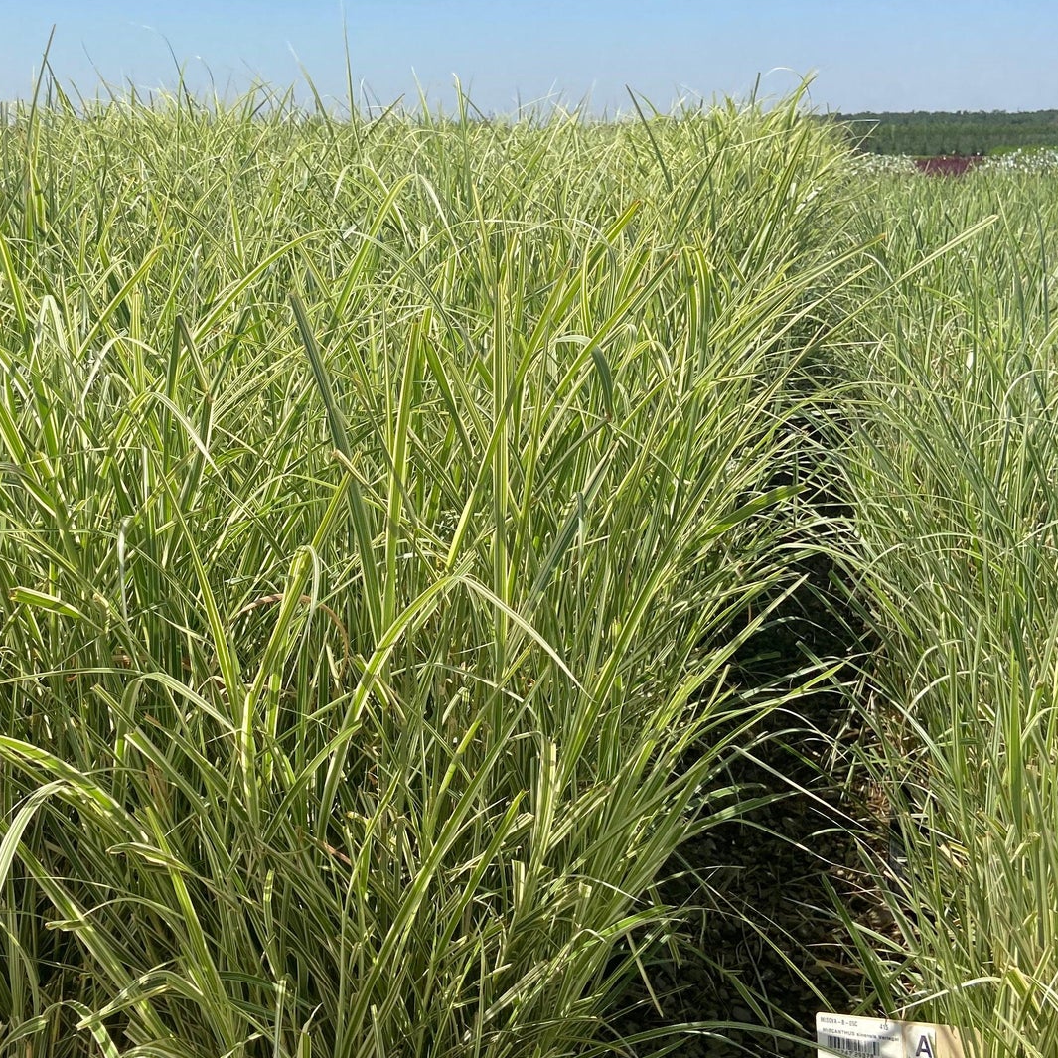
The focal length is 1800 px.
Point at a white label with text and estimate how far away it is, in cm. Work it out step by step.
Location: (877, 1048)
Edges: (818, 1043), (936, 1056)
Size in the image = sqrt((936 - 818)**2 + (1056 - 1043)**2) = 119 px
True size ~ 12.5 cm
Depth = focal length * true size / size in the image = 1800 * 12.5 / 119 = 189.1 cm
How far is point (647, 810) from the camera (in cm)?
178.1
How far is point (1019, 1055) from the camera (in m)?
1.80
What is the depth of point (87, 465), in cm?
180.9
